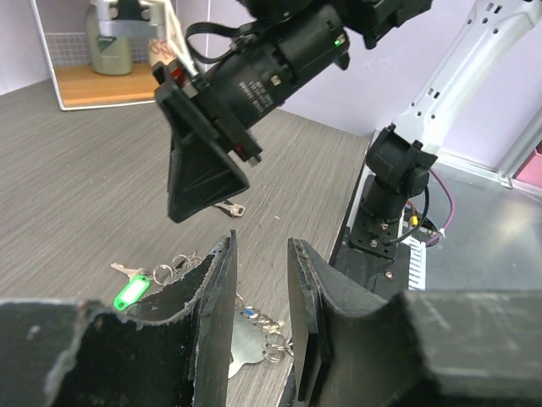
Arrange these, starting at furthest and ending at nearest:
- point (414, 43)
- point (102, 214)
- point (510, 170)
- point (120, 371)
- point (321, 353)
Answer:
point (510, 170), point (414, 43), point (102, 214), point (321, 353), point (120, 371)

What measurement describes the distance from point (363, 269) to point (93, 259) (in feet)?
1.170

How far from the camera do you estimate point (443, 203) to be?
2.041 feet

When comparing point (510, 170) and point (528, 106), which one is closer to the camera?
point (528, 106)

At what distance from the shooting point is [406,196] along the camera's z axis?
48.9 centimetres

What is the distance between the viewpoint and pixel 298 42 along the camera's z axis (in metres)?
0.239

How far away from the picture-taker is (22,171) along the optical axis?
0.500 m

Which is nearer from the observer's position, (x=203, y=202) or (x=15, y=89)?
(x=203, y=202)

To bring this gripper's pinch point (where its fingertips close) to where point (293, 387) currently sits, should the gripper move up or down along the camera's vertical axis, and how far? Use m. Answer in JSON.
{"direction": "down", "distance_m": 0.168}

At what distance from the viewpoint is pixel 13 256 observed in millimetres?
394

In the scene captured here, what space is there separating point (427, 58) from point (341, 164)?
0.267m

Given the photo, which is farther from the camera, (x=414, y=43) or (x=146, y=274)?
(x=414, y=43)

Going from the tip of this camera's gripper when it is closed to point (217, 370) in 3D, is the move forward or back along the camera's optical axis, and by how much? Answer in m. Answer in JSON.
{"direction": "back", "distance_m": 0.067}

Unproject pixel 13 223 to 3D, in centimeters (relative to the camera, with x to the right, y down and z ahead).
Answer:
(-33.6, 2.4, 42.8)

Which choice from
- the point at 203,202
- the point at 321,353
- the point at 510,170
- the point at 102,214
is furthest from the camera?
the point at 510,170

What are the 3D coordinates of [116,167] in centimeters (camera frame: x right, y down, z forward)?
(-25.5, -6.2, 54.3)

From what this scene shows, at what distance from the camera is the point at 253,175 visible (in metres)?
0.588

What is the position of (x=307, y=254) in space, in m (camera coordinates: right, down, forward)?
(0.012, 0.017, 0.115)

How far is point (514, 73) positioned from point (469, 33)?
338 millimetres

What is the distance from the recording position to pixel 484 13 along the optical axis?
375 millimetres

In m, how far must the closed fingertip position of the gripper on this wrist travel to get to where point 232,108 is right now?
0.140

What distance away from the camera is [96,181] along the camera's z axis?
0.510 metres

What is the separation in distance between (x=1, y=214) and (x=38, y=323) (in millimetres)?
524

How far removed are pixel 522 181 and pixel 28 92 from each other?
106.1cm

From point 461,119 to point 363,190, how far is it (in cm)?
31.0

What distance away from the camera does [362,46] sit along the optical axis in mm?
680

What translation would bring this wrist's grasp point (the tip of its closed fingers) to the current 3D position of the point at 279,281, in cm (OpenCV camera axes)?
(1.3, 8.0, 28.2)
